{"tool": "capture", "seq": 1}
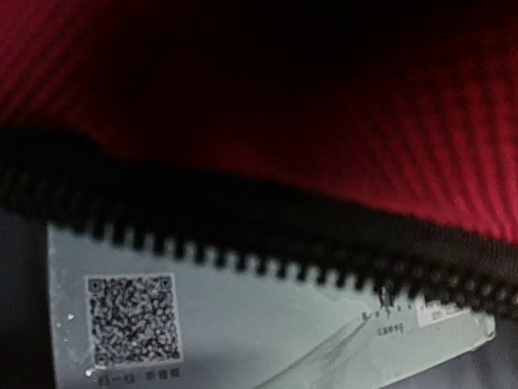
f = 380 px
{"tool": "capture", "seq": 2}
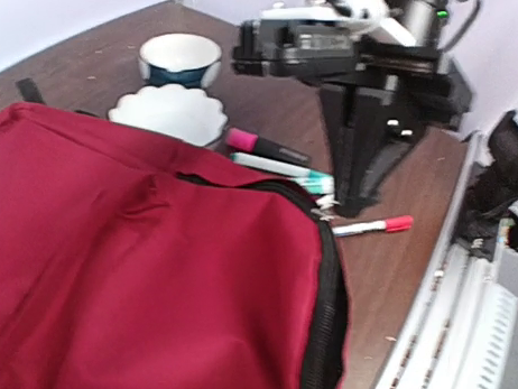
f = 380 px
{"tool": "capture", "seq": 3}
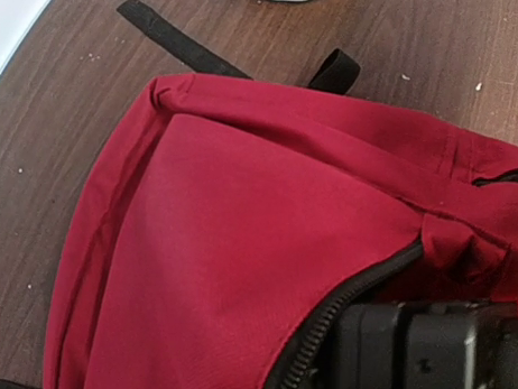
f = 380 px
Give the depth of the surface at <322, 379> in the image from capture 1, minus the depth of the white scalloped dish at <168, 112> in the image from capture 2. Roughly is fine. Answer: -0.36 m
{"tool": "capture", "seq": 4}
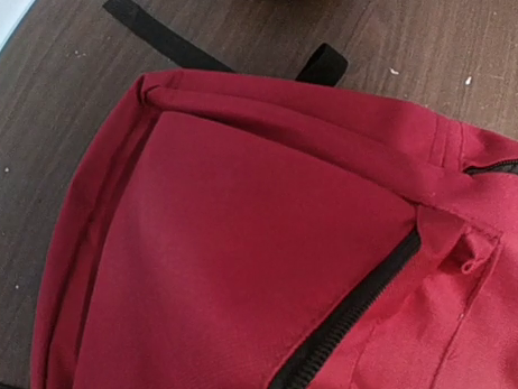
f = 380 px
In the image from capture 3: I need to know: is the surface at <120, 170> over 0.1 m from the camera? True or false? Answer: True
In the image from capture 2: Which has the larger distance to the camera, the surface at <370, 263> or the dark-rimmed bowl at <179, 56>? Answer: The dark-rimmed bowl at <179, 56>
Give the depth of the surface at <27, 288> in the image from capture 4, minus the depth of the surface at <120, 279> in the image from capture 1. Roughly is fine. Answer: 0.22 m
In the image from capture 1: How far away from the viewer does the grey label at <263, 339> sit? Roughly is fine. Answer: 0.09 m
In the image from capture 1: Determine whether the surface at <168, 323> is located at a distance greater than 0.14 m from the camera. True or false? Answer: False
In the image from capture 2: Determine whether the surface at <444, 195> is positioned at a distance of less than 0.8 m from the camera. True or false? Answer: True
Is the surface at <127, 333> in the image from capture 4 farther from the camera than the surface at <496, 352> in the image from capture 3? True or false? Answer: True
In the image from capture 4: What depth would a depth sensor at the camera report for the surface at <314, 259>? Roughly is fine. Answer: 0.12 m
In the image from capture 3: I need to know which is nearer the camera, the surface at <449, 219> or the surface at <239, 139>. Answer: The surface at <449, 219>
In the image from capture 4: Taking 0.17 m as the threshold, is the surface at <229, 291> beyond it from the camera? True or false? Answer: False
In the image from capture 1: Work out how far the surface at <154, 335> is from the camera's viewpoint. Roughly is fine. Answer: 0.08 m
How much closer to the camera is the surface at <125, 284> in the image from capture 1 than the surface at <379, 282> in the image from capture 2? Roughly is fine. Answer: 0.29 m
